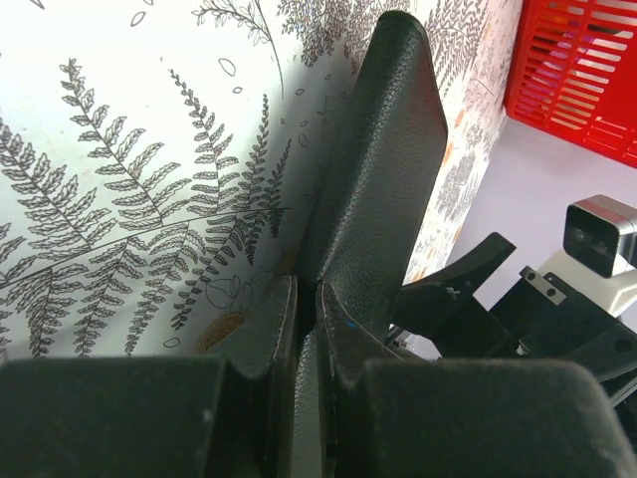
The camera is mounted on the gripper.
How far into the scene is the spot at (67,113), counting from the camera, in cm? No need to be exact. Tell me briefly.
Its depth is about 9 cm.
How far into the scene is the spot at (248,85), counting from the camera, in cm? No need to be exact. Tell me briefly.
Its depth is about 14 cm.
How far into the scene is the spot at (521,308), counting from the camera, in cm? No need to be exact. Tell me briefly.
Its depth is about 28 cm.
